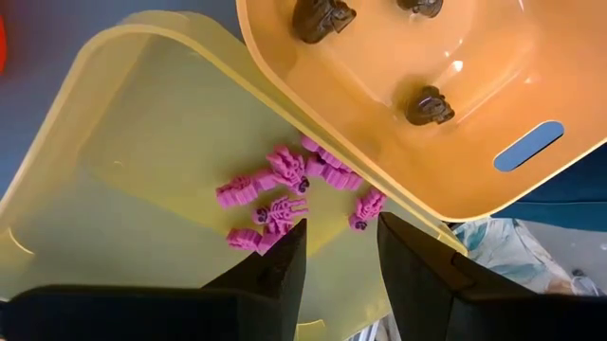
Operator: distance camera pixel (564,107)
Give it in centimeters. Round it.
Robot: 14 cm from the camera.
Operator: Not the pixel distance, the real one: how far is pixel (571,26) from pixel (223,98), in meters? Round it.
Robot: I get 0.16 m.
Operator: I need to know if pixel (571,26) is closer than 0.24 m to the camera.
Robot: Yes.
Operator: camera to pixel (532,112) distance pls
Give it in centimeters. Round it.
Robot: The depth is 15 cm.
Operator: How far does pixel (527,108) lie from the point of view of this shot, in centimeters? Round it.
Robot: Looks like 16 cm.
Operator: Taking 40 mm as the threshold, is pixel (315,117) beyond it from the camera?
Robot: Yes.
